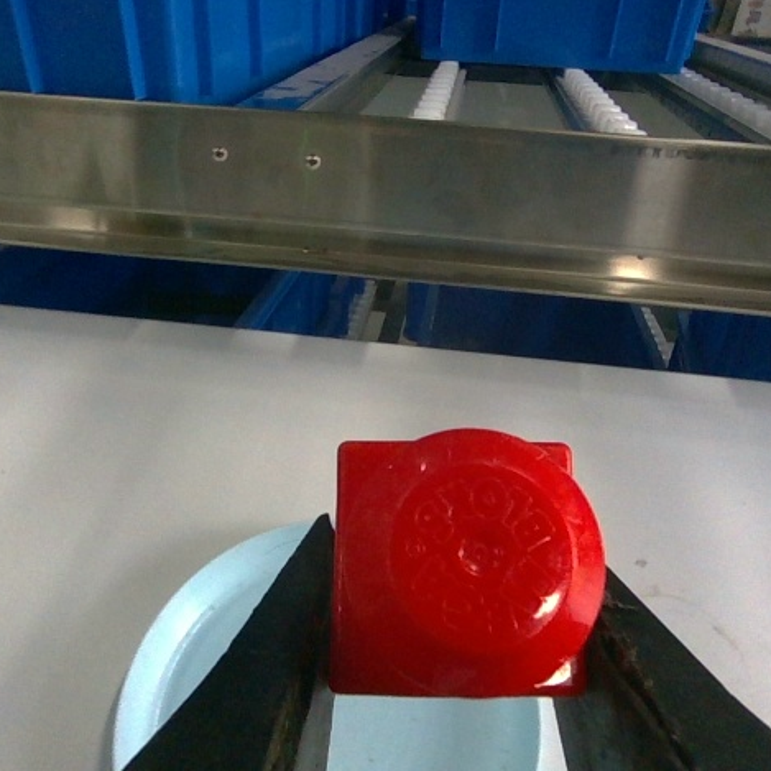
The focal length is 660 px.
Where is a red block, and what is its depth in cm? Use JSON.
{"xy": [472, 558], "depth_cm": 7.0}
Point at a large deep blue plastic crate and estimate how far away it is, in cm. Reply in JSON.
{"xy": [633, 27], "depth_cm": 76.9}
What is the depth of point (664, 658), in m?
0.071
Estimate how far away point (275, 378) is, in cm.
47.6
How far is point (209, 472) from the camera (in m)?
0.410
